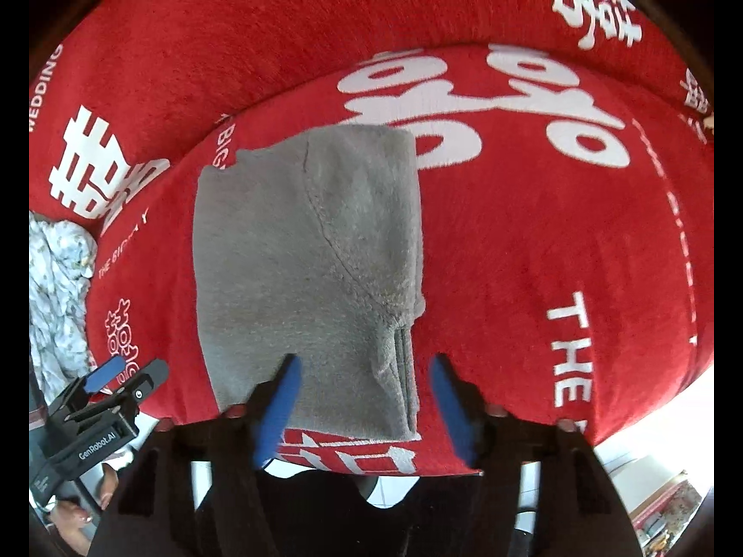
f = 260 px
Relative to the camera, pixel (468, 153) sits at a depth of 20.6 cm.
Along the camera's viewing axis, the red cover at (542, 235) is 18.2 cm out.
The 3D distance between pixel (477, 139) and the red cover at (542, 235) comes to 10.9 cm.
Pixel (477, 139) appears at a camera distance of 20.5 cm.
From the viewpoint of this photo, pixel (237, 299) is 19.9 cm away.
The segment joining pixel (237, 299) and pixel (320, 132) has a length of 16.4 cm.
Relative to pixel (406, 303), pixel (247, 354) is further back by 2.8 cm.
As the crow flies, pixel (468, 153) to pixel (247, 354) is 26.3 cm.
